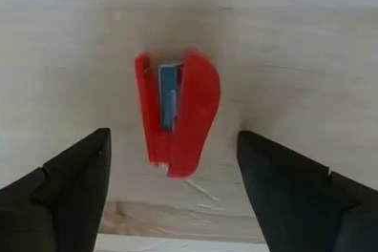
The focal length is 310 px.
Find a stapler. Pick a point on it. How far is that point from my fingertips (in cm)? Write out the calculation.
Where the fingertips would meet: at (181, 149), depth ≈ 11.0 cm
Stapler: at (175, 115), depth ≈ 9.4 cm
Ahead = object depth − fingertip depth = 9.4 − 11.0 = -1.6 cm
Right of the fingertips ≈ -0.3 cm
Down from the fingertips ≈ -1.3 cm
Straight-line distance = √(ahead² + right² + down²) = √((-1.6)² + (-0.3)² + (-1.3)²) = 2.1 cm
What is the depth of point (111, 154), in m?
0.105
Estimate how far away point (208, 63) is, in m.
0.094
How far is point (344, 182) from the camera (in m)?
0.067
